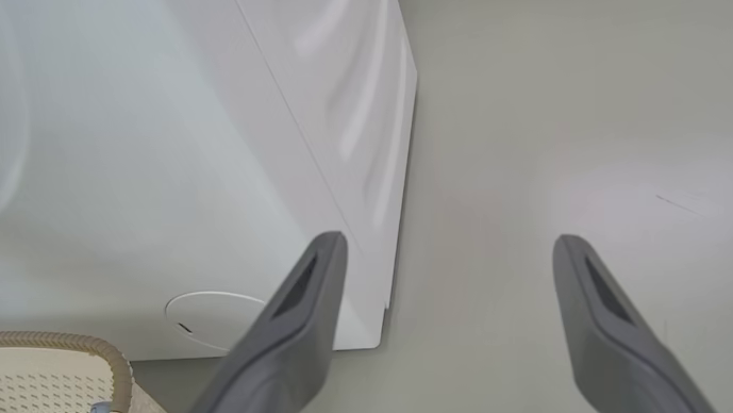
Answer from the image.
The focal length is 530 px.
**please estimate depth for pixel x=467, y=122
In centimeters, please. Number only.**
65.1

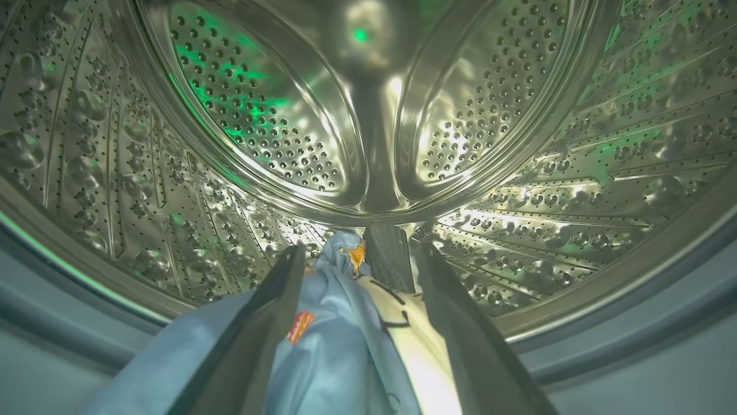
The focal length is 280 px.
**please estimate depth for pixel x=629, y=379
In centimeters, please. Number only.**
11.5

